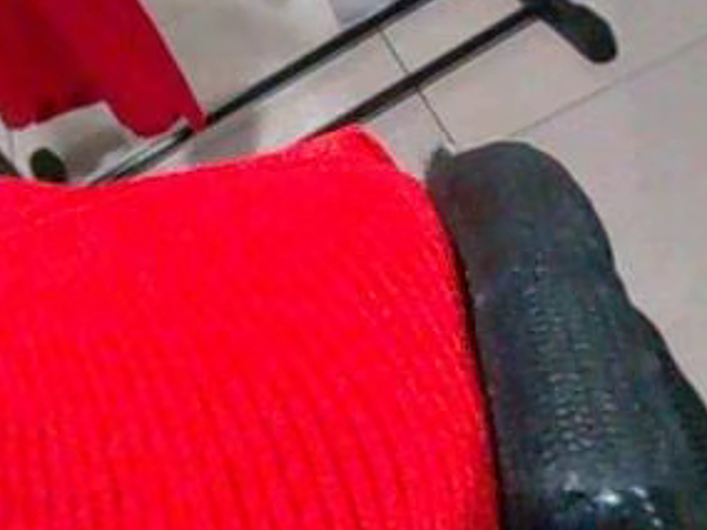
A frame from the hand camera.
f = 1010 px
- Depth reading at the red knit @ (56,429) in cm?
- The red knit @ (56,429) lies at roughly 6.6 centimeters from the camera.
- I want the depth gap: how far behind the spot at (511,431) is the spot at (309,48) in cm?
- The distance from the camera to the spot at (309,48) minus the distance to the spot at (511,431) comes out to 114.0 centimeters.
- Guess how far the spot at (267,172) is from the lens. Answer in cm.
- Looking through the camera, the spot at (267,172) is about 8.0 centimeters away.
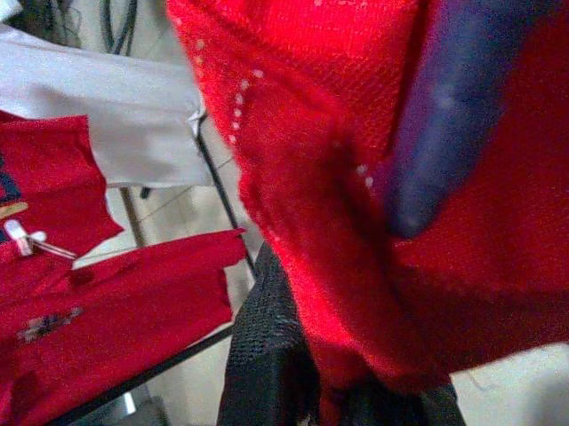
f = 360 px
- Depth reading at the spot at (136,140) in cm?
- The spot at (136,140) lies at roughly 90.1 centimeters from the camera.
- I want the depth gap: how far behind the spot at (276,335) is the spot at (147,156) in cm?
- The distance from the camera to the spot at (147,156) minus the distance to the spot at (276,335) comes out to 86.1 centimeters.
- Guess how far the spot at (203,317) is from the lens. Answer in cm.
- Looking through the camera, the spot at (203,317) is about 85.5 centimeters away.
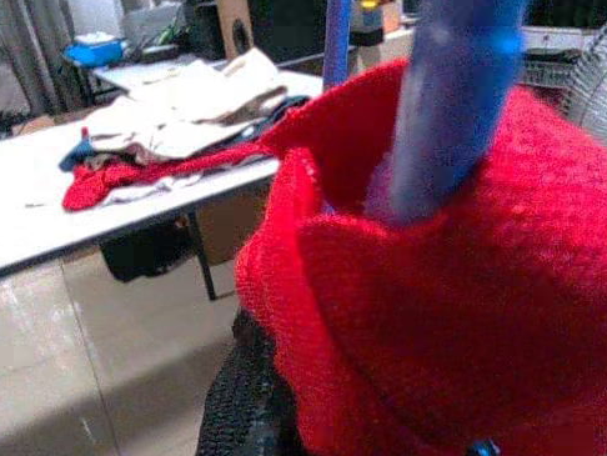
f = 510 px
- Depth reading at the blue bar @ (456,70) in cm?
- The blue bar @ (456,70) lies at roughly 5.0 centimeters from the camera.
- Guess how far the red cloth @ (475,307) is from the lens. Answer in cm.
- Looking through the camera, the red cloth @ (475,307) is about 5.2 centimeters away.
